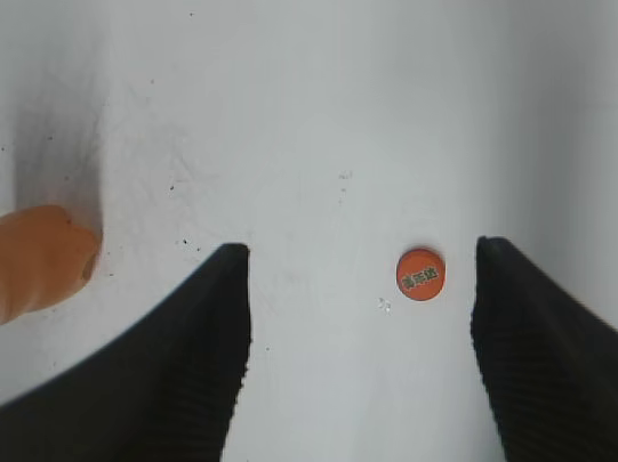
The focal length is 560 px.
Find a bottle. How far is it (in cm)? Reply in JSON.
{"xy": [47, 251], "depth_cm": 32.3}
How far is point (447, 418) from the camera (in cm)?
35.7
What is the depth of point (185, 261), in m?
0.364
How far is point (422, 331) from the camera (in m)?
0.352
